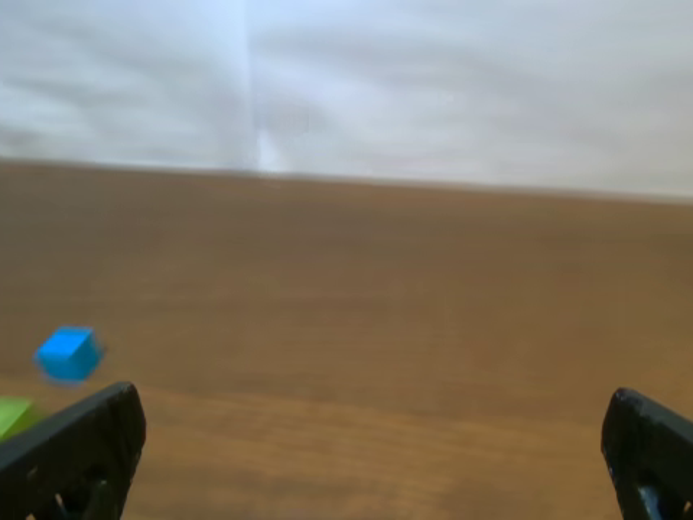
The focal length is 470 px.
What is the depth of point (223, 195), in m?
0.591
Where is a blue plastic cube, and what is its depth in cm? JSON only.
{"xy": [70, 354], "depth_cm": 32.7}
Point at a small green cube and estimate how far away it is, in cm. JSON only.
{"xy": [7, 413], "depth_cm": 28.3}
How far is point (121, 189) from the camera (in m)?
0.605
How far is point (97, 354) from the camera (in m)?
0.352
